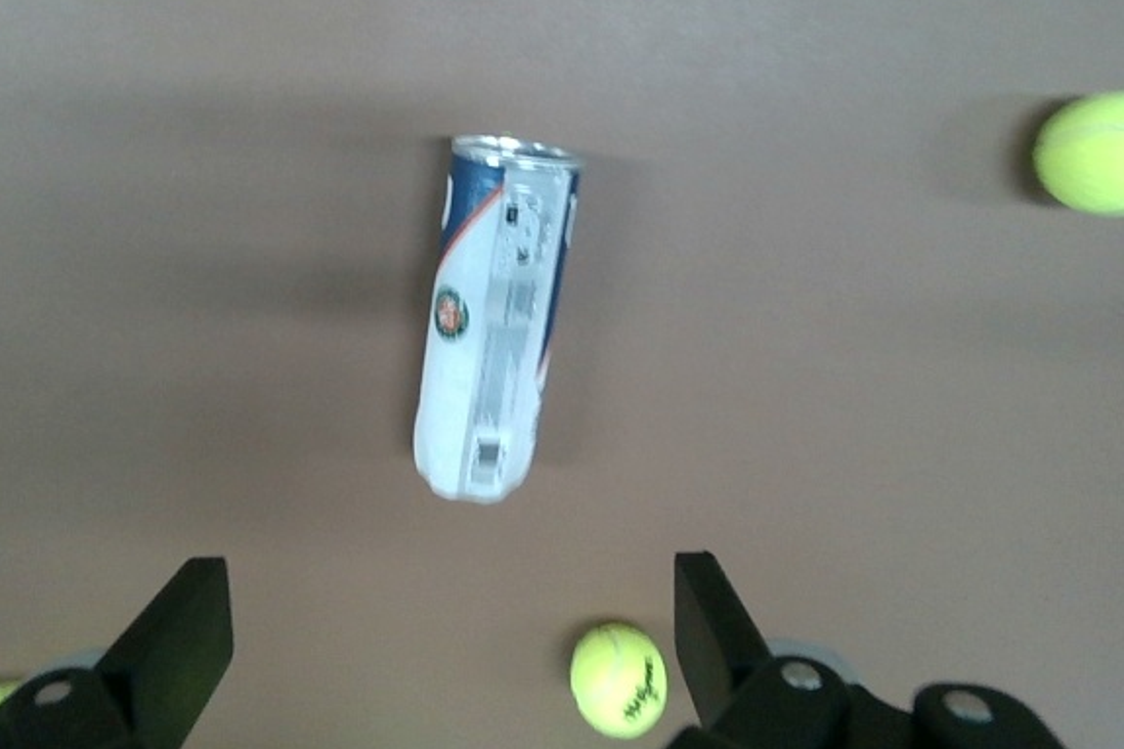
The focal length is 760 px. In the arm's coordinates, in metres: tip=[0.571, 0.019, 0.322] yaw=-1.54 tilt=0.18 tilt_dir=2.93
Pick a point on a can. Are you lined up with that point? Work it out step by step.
Can: at (503, 317)
Spot straight below the gripper: (497, 267)
Error right in the picture: about 0.003 m
Error up in the picture: about -0.028 m
Picture right, in the arm's axes = (cos(yaw), sin(yaw)) = (cos(-1.54), sin(-1.54)) = (0.031, -1.000)
Picture up, in the arm's axes = (-sin(yaw), cos(yaw)) = (1.000, 0.031)
Move = error right * picture right + error up * picture up = 0.003 * (0.031, -1.000) + (-0.028) * (1.000, 0.031) = (-0.028, -0.004) m
Goal = tip + move = (0.571, 0.019) + (-0.028, -0.004) = (0.543, 0.015) m
Distance to move = sqrt((-0.028)^2 + (-0.004)^2) = 0.028 m
Lined up (within 0.02 m)? 0.028 >= 0.02, so no
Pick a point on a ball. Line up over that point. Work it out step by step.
Ball: at (616, 681)
Spot straight below the gripper: (497, 267)
Error right in the picture: about 0.076 m
Error up in the picture: about -0.298 m
Picture right, in the arm's axes = (cos(yaw), sin(yaw)) = (cos(-1.54), sin(-1.54)) = (0.031, -1.000)
Picture up, in the arm's axes = (-sin(yaw), cos(yaw)) = (1.000, 0.031)
Move = error right * picture right + error up * picture up = 0.076 * (0.031, -1.000) + (-0.298) * (1.000, 0.031) = (-0.296, -0.085) m
Goal = tip + move = (0.571, 0.019) + (-0.296, -0.085) = (0.275, -0.066) m
Distance to move = sqrt((-0.296)^2 + (-0.085)^2) = 0.308 m
Lined up before the move (within 0.02 m)? 0.308 >= 0.02, so no
